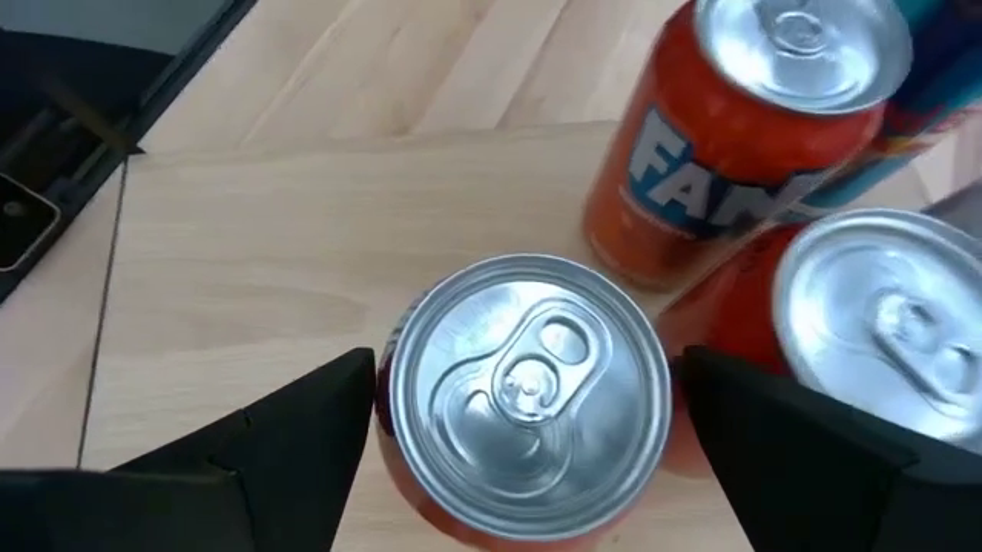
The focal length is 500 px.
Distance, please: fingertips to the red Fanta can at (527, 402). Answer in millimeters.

~15 millimeters

